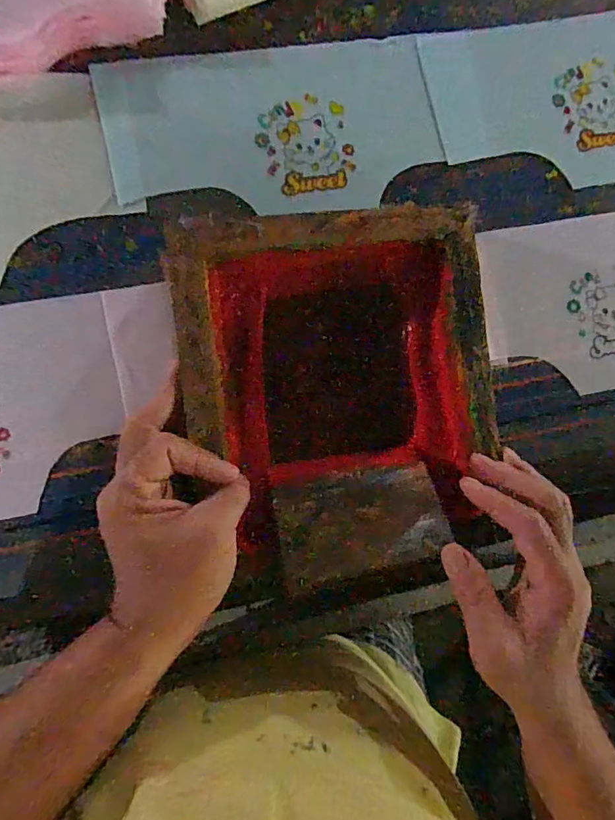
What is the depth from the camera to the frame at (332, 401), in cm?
37.6
